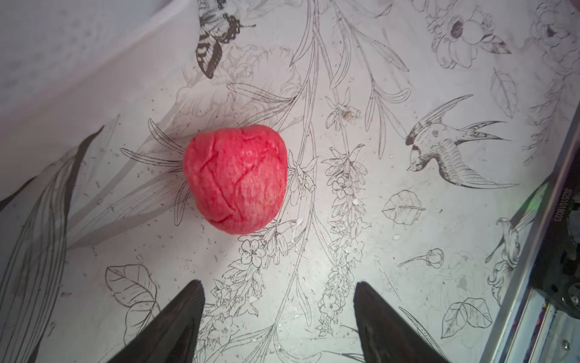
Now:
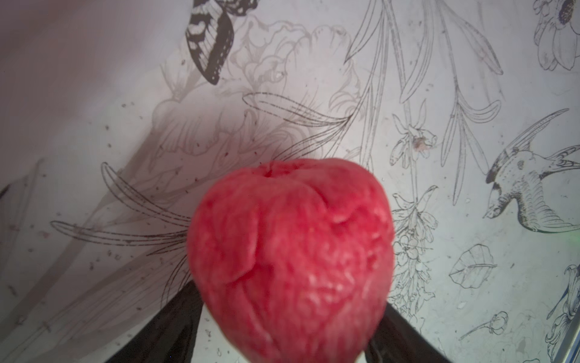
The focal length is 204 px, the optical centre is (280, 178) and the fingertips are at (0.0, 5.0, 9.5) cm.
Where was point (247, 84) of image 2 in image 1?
[229, 78]
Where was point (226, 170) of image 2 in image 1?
[216, 126]
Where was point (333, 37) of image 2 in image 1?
[282, 52]
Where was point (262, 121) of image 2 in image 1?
[238, 99]
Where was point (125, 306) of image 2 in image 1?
[154, 201]
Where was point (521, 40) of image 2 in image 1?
[420, 50]
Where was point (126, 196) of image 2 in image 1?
[159, 137]
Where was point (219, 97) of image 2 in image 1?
[213, 85]
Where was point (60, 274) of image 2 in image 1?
[122, 178]
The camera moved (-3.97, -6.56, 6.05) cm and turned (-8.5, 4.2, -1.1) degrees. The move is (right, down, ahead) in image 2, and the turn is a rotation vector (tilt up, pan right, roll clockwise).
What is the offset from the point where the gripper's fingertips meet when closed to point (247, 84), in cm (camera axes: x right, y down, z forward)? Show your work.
Match in image 1: (229, 78)
Lens distortion: small, but non-square pixels can throw off triangulation
Depth: about 10.5 cm
Right of the camera: about -1.7 cm
Down from the camera: about -4.5 cm
From the fingertips = (right, down, depth) - fingertips = (-1.7, -4.5, 10.5) - (0.0, 5.0, 9.5) = (-1.7, -9.5, 1.0) cm
Would the fingertips close on that exact spot? no
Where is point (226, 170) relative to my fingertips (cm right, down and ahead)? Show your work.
Match in image 1: (216, 126)
Lens distortion: small
Without the rotation = (216, 126) rotated by (8.5, -4.2, 1.1) degrees = (197, 89)
Parallax in y = 89 - 170 = -81 px
Pixels from centre = 89 - 178 = -89 px
Depth = (focal length * move down - pixels from centre * move ahead) / parallax = (204 * (-6.56) - (-89) * 6.05) / (-81) = (-1338.24 - (-538.45)) / (-81) = -799.79 / (-81) = 9.9 cm
Right of the camera = (x - centre x) * depth / focal length = (226 - 280) * 9.9 / 204 = -2.6 cm
Down from the camera = (y - centre y) * depth / focal length = (170 - 178) * 9.9 / 204 = -0.4 cm
From the fingertips = (right, down, depth) - fingertips = (-2.6, -0.4, 9.9) - (0.0, 5.0, 9.5) = (-2.6, -5.4, 0.4) cm
Would the fingertips close on that exact spot? no
